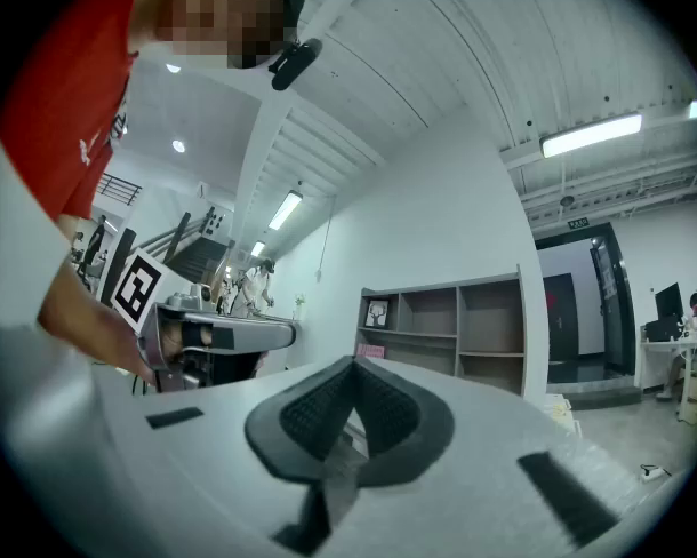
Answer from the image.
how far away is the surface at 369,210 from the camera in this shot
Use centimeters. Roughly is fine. About 165 centimeters.
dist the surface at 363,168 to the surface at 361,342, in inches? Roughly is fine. About 83 inches.
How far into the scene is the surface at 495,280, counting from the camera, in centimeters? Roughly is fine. About 55 centimeters.
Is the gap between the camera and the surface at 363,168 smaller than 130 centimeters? Nope.
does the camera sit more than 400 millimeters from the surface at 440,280 Yep.
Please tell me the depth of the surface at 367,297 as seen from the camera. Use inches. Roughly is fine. About 45 inches.
